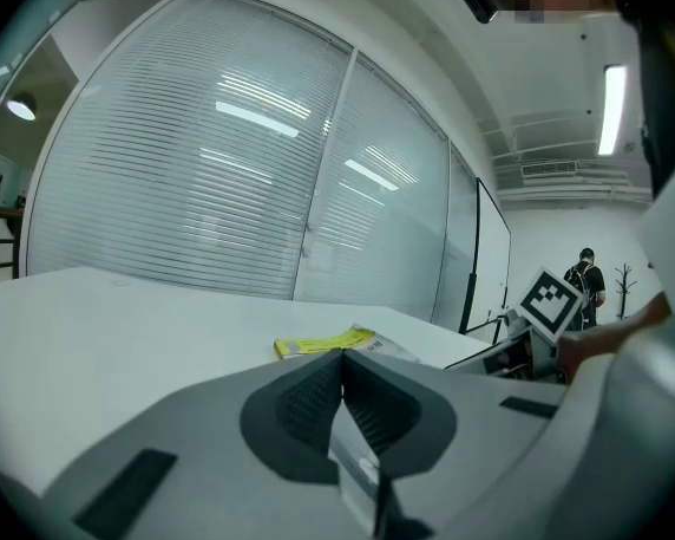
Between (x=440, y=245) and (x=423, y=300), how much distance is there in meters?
0.433

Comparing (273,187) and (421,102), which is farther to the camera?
(421,102)

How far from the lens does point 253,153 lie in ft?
1.672

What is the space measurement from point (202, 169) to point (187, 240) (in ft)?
0.756

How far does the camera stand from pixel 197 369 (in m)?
0.170

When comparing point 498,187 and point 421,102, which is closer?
point 421,102

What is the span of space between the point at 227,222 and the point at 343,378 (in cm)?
58.0

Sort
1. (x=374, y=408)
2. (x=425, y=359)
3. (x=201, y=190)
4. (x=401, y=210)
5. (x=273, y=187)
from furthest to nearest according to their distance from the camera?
(x=401, y=210) → (x=273, y=187) → (x=201, y=190) → (x=425, y=359) → (x=374, y=408)

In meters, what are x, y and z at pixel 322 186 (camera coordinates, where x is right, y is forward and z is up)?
(-0.059, 0.659, 0.332)

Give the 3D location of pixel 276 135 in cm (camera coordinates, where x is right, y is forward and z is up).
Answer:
(-22.7, 53.9, 49.7)

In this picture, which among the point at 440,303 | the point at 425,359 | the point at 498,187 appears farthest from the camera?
the point at 498,187

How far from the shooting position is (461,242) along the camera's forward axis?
1.394 meters

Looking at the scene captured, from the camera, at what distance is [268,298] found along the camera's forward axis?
60.4 cm

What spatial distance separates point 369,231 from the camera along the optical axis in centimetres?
81.1

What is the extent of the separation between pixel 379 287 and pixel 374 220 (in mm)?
335

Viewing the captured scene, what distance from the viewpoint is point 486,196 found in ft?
2.824

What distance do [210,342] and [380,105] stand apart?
4.166ft

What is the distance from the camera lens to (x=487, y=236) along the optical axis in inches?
35.14

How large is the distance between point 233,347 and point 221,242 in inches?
15.31

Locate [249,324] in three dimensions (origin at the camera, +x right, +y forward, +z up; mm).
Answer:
(-184, 347, -116)

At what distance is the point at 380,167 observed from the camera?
0.811 m

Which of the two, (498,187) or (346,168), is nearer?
(346,168)

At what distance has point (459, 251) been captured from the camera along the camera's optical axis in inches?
54.07
